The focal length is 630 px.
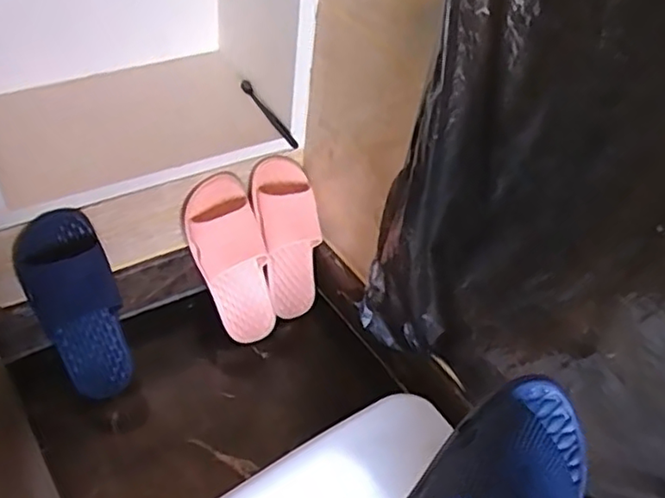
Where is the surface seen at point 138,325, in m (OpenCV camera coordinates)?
(-0.313, 0.123, 1.007)

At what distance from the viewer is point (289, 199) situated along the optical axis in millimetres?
948

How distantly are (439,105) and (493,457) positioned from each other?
0.328 m

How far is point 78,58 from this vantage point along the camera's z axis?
1308 millimetres

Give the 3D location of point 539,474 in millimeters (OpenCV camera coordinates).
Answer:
(130, 142, 397)

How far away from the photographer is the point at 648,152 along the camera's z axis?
1.555ft

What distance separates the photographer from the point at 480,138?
1.998 feet

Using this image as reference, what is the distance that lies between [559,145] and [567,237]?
3.43 inches

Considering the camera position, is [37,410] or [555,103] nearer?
[555,103]

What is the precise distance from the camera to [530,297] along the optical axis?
0.633m

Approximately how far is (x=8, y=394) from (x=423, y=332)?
607 millimetres

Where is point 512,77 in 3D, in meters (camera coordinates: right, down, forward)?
(0.155, -0.148, 0.545)

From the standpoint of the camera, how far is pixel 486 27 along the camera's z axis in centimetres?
54.4

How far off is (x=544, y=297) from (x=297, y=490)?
38.1cm

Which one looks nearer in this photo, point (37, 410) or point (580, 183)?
point (580, 183)

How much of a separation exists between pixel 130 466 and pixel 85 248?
304 millimetres

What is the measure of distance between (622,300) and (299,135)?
0.555 m

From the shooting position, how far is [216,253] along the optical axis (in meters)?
0.919

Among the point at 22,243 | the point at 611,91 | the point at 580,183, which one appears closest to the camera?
the point at 611,91

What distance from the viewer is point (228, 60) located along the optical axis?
3.281 feet

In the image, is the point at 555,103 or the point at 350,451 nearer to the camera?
the point at 555,103

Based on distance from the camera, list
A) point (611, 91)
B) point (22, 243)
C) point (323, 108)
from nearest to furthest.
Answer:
point (611, 91)
point (22, 243)
point (323, 108)

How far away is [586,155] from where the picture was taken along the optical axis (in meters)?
0.529
